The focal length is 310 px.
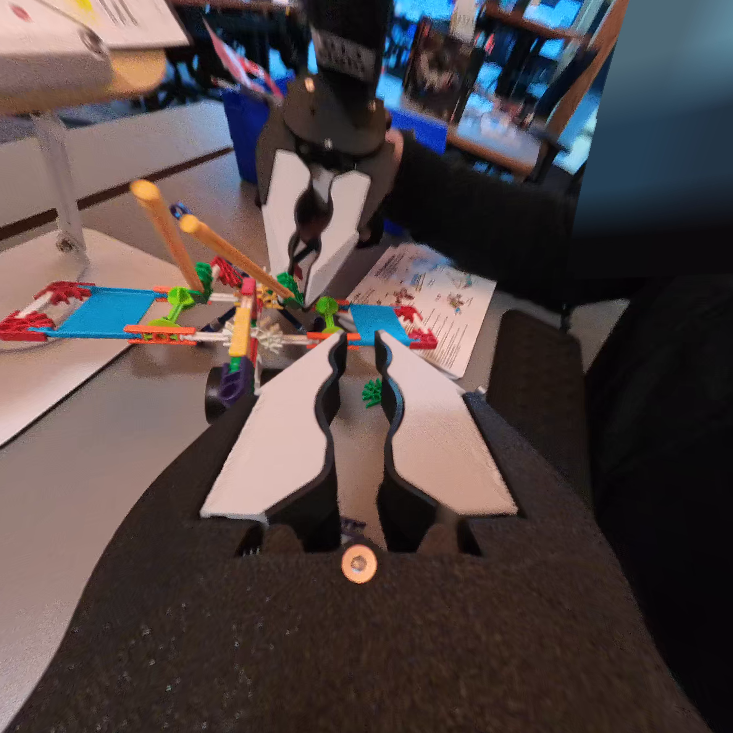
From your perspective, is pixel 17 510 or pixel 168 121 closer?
pixel 17 510

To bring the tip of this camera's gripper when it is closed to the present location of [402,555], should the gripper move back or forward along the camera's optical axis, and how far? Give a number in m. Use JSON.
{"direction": "back", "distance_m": 0.099}

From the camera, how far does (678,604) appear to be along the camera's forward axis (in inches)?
7.14

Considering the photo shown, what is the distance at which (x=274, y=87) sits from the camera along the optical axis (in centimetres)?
47.5

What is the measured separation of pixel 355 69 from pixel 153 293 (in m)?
0.205

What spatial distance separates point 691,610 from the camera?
0.576ft

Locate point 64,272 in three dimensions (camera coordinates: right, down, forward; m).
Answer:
(-0.281, -0.088, 0.286)

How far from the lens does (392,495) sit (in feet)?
0.247

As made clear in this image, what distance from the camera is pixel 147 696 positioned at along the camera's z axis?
0.038 meters

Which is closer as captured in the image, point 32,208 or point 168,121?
point 32,208

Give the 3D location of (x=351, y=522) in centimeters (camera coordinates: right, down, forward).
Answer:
(-1.0, 10.9, 21.4)

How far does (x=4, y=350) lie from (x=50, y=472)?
111 mm

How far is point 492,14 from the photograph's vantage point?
1.821 metres

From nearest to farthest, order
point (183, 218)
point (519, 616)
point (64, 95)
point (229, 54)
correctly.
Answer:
point (519, 616) < point (183, 218) < point (64, 95) < point (229, 54)

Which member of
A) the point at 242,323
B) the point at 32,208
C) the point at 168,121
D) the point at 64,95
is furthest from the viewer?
the point at 168,121

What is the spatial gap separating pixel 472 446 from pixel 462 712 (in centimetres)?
4.8

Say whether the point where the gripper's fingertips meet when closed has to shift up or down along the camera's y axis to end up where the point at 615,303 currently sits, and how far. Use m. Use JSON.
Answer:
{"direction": "up", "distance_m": 0.084}

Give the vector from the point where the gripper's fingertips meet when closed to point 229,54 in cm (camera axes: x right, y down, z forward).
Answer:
(-17.5, -38.4, 24.2)

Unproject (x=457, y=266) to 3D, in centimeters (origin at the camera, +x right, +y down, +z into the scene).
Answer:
(12.4, -13.6, 41.9)

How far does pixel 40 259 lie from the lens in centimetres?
29.3

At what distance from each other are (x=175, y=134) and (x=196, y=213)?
0.242 metres

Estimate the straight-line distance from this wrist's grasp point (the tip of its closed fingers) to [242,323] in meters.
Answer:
0.066

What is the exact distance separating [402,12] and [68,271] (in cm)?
607.3

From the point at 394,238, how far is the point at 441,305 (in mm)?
164

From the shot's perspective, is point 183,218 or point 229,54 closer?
point 183,218

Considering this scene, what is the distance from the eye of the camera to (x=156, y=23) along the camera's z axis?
0.729 feet

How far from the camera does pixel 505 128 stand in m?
1.592
